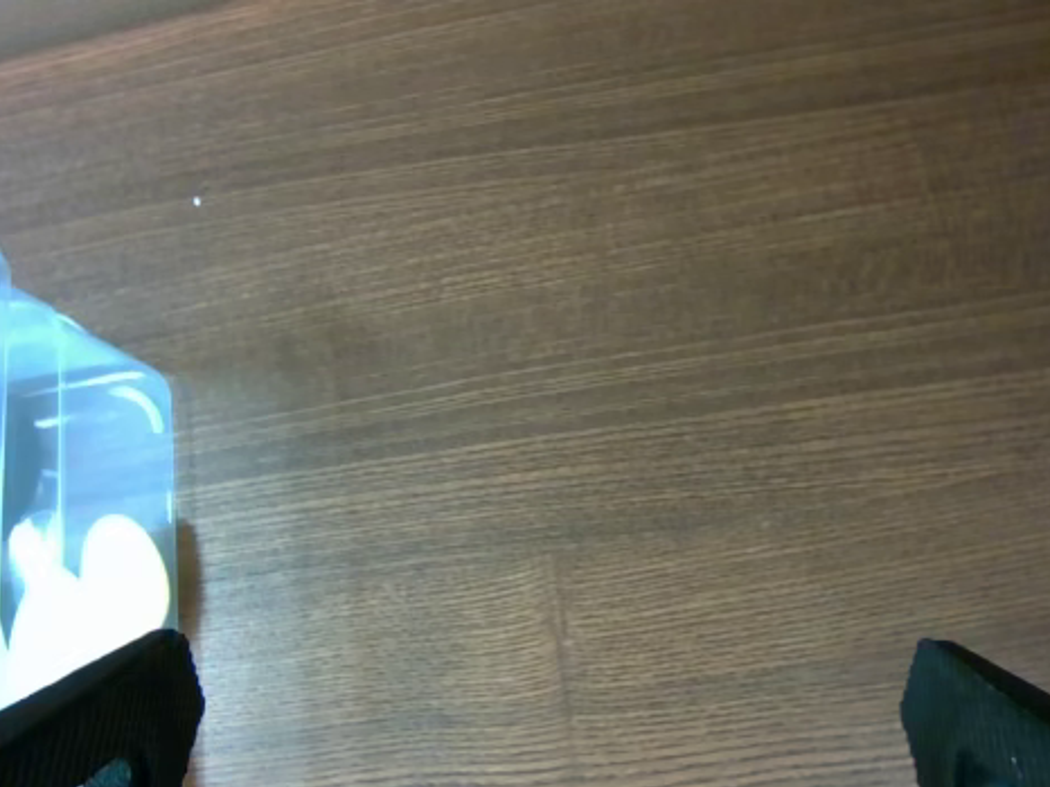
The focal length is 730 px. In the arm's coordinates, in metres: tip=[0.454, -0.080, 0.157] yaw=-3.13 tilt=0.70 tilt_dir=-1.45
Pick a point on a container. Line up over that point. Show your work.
Container: pixel (3, 418)
Where the gripper would land: (595, 628)
Error right in the image ≈ -0.223 m
Error up in the image ≈ 0.075 m
Image right, in the arm's axes = (cos(yaw), sin(yaw)) = (cos(-3.13), sin(-3.13)) = (-1.000, -0.012)
Image up, in the arm's axes = (-sin(yaw), cos(yaw)) = (0.012, -1.000)
Move = error right × image right + error up × image up = -0.223 × (-1.000, -0.012) + 0.075 × (0.012, -1.000) = (0.224, -0.072) m
Goal = tip + move = (0.454, -0.080) + (0.224, -0.072) = (0.678, -0.152) m
Length of the move = √(0.224² + (-0.072)²) = 0.235 m
Already lined up (within 0.02 m)? 0.235 ≥ 0.02, so no
